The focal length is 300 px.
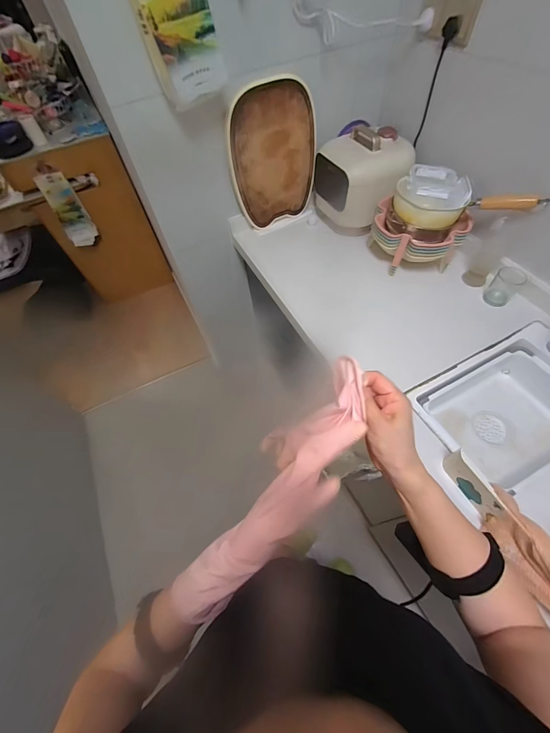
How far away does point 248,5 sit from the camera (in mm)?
663

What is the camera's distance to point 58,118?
140.1 cm

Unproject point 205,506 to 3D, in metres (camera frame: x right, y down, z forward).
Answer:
(-0.487, 0.985, 2.094)

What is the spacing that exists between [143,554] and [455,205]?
2.347 meters

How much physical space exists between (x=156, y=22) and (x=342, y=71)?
0.555m

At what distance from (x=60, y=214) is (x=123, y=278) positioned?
19.71 inches

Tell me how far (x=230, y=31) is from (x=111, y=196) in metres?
1.214

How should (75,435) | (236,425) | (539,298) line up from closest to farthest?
(539,298) < (75,435) < (236,425)

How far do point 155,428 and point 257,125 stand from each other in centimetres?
174.9

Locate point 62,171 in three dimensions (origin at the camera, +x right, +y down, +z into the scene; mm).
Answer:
(-996, -914, 1395)

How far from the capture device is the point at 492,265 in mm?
827

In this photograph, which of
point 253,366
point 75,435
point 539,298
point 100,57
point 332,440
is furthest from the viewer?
point 75,435

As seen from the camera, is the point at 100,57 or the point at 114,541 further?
the point at 114,541

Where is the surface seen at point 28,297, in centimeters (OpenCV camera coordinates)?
(-166.4, -46.3, 200.7)

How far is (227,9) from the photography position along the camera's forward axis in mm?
646

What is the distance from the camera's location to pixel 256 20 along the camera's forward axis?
2.254 ft

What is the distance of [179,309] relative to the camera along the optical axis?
2.032m

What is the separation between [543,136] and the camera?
2.267 feet

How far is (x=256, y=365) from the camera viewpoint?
1.470 m

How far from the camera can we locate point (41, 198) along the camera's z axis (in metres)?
1.454

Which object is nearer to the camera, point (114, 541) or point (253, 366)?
point (253, 366)

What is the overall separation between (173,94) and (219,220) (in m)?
0.396
